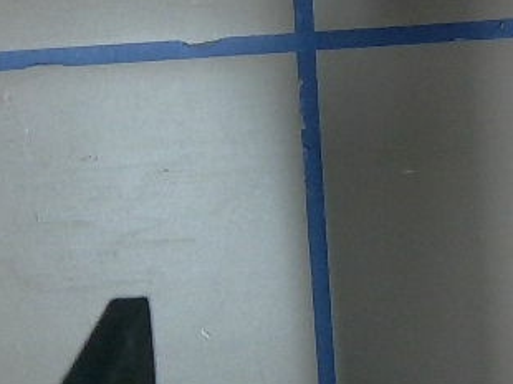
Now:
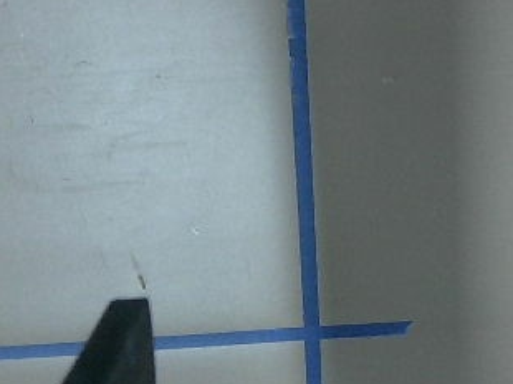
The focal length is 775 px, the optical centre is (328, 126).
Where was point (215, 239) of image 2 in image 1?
[227, 341]
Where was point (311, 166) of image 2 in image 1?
[328, 263]
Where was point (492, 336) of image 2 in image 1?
out of view
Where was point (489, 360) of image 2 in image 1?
out of view
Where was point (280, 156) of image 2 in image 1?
[294, 252]
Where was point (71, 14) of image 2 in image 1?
[77, 107]
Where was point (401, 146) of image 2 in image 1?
[422, 241]
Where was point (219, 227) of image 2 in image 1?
[230, 329]
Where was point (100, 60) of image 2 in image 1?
[106, 154]
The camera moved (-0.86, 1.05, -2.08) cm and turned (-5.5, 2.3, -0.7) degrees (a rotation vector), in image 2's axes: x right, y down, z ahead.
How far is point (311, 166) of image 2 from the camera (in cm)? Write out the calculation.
In image 1: (328, 263)
Lens distortion: small
Corrected for the turn = (328, 263) rotated by (5.5, -2.3, 0.7) degrees = (296, 187)
Shift in y = 187 - 166 = 21 px
Pixels from centre = 187 - 126 = 61 px
Depth = (focal length * move down - pixels from centre * move ahead) / shift = (775 * 1.05 - 61 * (-2.08)) / 21 = (813.75 - (-126.88)) / 21 = 940.63 / 21 = 44.8 cm
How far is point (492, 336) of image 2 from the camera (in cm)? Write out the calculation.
In image 1: out of view, so can't triangulate
Depth by eye ~ 49.9 cm
